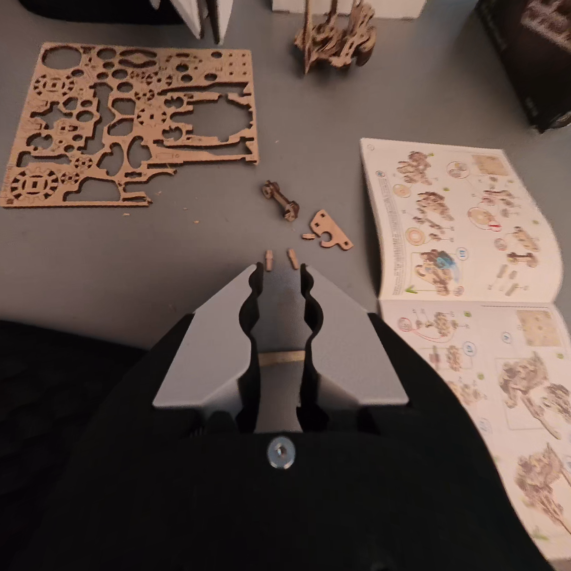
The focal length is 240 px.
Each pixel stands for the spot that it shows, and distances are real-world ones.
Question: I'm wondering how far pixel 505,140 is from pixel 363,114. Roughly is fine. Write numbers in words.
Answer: Fourteen centimetres.

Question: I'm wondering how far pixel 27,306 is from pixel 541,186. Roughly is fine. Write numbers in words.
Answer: Forty-two centimetres.

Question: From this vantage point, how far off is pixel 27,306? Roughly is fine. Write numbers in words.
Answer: Fifteen centimetres.

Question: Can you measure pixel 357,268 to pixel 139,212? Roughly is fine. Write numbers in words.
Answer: Seventeen centimetres.

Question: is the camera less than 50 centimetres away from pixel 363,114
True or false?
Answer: True.

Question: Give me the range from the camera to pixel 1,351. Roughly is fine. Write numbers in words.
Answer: Twelve centimetres.

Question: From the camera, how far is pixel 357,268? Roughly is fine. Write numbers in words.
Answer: Eighteen centimetres.

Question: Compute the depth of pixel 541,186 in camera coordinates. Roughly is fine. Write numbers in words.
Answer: Twenty-two centimetres.

